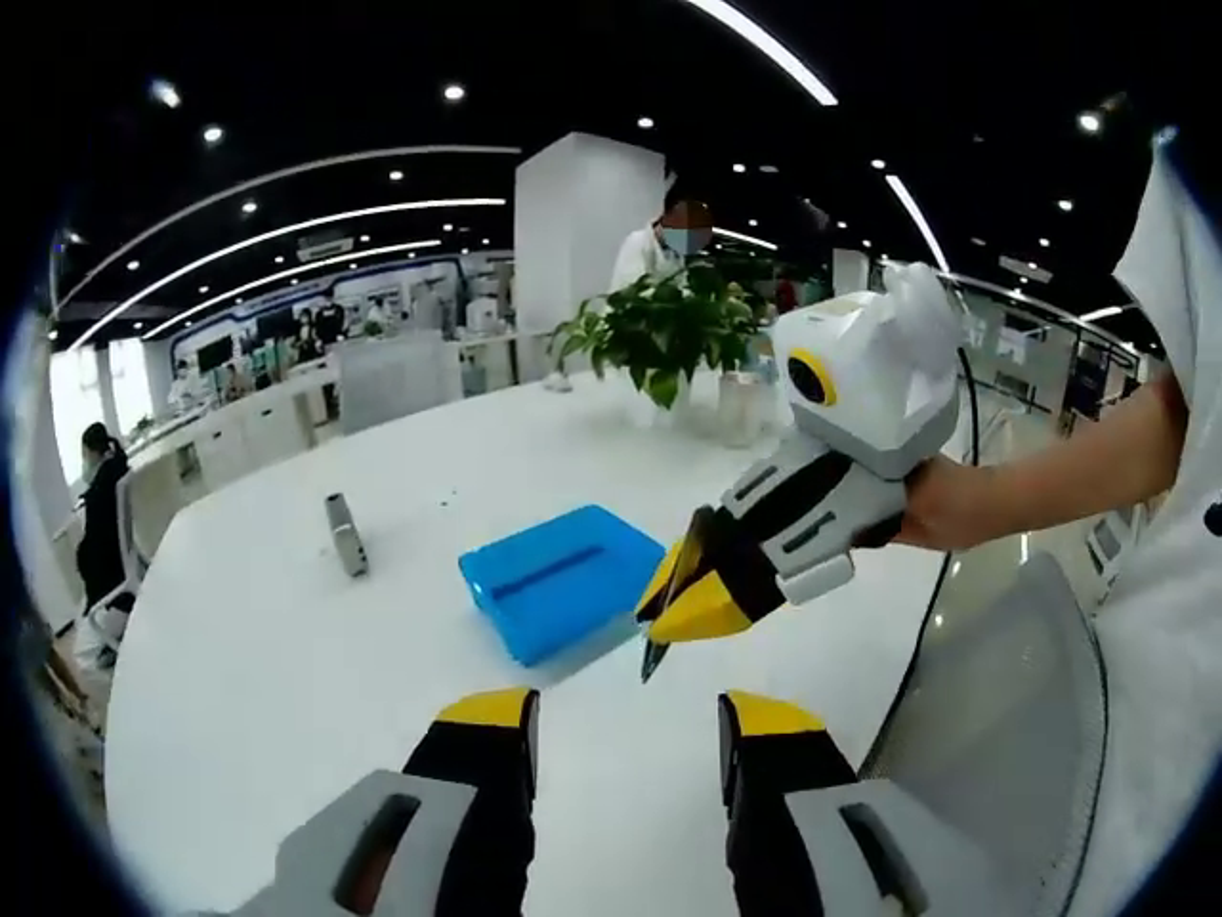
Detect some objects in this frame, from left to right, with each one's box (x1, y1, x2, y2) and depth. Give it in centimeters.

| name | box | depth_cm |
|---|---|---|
| gray chair | [334, 331, 460, 436] | 134.9 |
| blue plastic box | [458, 506, 664, 667] | 40.2 |
| green potted plant | [548, 262, 760, 411] | 64.1 |

